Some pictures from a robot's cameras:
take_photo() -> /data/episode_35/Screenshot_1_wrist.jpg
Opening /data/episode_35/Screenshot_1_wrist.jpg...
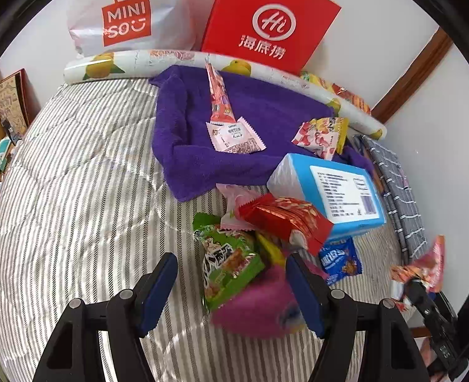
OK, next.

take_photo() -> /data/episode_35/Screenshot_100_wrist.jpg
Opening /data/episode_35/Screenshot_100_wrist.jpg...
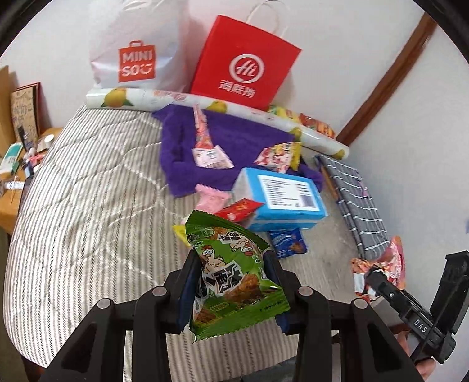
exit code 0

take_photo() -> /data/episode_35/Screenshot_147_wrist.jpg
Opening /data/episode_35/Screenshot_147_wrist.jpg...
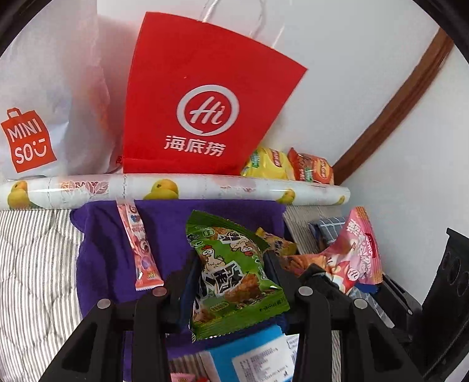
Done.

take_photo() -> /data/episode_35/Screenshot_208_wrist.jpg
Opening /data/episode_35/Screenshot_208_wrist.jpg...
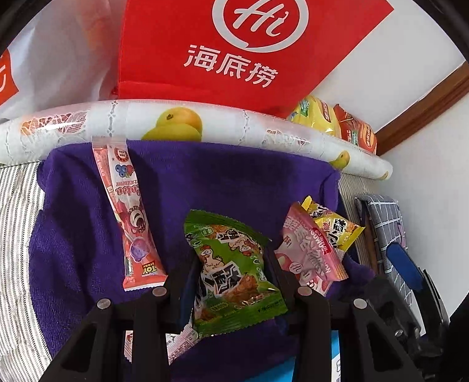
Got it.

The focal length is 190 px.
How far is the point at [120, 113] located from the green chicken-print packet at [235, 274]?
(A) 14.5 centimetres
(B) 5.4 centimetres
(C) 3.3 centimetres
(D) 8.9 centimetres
A

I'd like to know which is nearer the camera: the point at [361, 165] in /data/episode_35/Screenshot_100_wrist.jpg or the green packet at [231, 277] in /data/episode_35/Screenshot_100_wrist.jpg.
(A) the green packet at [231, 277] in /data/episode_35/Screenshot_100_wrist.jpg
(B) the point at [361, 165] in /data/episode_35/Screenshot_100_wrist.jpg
A

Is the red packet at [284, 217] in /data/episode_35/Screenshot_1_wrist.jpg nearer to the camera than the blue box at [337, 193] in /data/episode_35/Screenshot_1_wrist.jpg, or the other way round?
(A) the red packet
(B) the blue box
A

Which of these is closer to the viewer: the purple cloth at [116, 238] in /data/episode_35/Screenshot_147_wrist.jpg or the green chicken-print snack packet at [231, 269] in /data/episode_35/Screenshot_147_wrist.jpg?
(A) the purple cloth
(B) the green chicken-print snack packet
B

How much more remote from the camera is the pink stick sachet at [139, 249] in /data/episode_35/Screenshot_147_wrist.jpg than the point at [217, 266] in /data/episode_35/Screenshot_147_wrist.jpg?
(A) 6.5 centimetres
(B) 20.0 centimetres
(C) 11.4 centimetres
C

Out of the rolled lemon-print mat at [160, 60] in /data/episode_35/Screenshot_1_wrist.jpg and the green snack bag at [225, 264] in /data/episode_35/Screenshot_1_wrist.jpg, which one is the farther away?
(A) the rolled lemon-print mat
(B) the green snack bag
A

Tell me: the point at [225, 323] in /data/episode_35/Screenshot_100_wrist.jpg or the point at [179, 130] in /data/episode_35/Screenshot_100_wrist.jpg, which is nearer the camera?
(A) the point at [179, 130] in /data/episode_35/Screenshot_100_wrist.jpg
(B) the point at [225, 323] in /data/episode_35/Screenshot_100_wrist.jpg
B

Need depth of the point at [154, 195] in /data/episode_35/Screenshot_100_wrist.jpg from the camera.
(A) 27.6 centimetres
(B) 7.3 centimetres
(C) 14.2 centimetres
A

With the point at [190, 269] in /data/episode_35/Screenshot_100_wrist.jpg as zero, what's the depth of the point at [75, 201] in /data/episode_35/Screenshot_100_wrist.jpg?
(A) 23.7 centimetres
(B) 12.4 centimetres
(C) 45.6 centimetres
B

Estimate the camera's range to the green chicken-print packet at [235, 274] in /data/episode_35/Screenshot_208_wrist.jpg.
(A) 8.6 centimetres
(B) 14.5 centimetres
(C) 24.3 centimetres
A

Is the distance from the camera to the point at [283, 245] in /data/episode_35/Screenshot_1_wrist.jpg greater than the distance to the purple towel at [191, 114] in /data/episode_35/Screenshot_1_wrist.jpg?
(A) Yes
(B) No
B

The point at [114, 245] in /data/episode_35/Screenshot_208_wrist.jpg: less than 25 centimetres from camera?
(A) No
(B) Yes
B

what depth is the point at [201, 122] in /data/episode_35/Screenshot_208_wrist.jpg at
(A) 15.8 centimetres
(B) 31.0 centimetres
A

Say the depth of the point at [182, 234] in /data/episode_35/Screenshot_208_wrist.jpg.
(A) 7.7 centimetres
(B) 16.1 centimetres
B

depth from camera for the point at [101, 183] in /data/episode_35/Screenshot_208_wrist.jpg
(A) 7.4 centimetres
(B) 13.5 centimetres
B

